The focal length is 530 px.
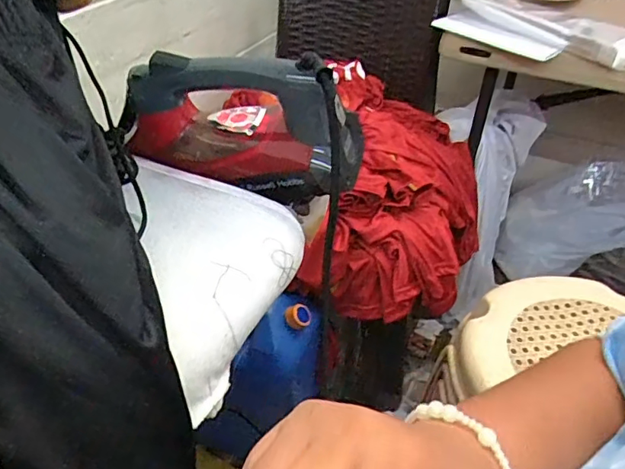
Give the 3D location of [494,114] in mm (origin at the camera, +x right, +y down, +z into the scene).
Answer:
(422, -278, 1235)

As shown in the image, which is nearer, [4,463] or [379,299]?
[4,463]

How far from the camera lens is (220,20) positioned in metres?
1.149

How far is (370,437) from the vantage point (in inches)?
6.94

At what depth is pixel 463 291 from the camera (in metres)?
1.296

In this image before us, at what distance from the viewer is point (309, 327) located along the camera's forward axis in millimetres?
848

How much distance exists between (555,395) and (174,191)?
35.6 centimetres

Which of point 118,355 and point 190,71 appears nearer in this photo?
point 118,355

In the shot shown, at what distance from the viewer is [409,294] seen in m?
0.867

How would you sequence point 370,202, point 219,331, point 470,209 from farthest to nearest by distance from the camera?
point 470,209 → point 370,202 → point 219,331

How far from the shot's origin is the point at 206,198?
1.610ft

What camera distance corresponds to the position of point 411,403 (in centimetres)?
115.1

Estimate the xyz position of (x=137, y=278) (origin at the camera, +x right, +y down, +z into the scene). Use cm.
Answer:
(-9.4, 2.4, 28.7)

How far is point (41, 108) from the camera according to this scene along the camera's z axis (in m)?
0.292

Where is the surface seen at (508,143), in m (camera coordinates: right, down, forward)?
(0.430, -0.199, 1.165)

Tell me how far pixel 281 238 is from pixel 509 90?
91.0cm

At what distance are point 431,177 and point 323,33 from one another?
46.6cm

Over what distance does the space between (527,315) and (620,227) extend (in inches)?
32.86

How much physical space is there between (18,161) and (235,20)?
0.988 metres

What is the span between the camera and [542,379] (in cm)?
31.2

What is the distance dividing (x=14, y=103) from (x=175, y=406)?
0.183 meters

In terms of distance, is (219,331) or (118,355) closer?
(118,355)

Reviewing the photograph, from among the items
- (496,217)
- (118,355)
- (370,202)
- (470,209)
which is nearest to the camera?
(118,355)
